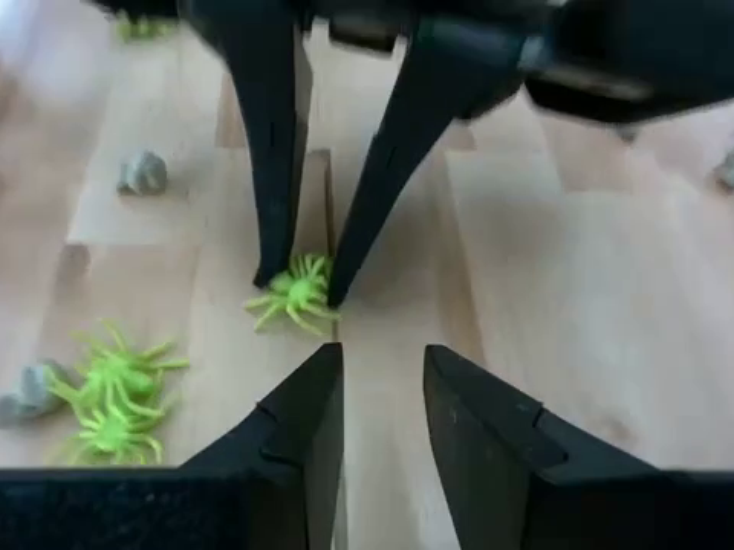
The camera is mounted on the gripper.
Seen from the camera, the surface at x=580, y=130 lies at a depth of 21 cm.
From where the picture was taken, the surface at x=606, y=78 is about 13 cm away.
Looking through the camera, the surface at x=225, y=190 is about 17 cm away.
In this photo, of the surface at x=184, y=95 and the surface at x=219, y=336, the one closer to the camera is the surface at x=219, y=336.
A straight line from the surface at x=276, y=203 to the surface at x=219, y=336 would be 4 cm long.
